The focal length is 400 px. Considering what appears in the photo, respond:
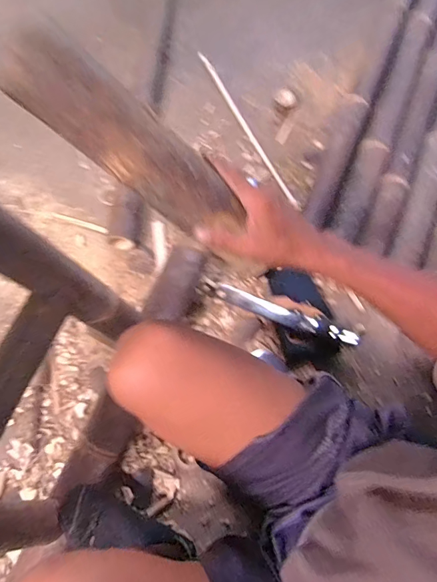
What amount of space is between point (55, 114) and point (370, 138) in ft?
2.682

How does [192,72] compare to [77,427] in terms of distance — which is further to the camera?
[192,72]

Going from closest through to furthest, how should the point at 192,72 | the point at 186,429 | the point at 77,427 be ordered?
the point at 186,429 < the point at 77,427 < the point at 192,72

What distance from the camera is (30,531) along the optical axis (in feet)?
1.960

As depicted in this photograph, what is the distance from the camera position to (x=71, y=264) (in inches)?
20.89

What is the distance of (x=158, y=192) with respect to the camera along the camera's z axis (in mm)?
410

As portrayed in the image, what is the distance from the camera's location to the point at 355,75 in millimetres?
1068

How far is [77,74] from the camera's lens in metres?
0.343

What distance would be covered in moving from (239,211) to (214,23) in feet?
3.498

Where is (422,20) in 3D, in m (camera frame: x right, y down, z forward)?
(0.560, -0.743, 1.100)

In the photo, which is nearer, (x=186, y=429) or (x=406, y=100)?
(x=186, y=429)

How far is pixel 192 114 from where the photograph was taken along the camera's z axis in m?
1.083

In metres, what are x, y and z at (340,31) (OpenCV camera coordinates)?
(0.348, -0.742, 1.143)

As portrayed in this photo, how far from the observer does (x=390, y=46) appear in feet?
3.440

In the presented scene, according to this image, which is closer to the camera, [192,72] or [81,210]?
[81,210]

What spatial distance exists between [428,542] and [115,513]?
569mm

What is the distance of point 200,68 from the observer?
3.745 ft

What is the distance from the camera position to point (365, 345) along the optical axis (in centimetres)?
82.7

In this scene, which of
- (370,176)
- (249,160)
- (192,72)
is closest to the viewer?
(370,176)

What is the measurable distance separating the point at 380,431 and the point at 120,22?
1.331m

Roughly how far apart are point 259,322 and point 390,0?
1001mm

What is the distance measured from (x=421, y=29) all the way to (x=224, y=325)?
98.2 centimetres

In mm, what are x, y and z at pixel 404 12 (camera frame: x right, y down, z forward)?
(515, -774, 1110)
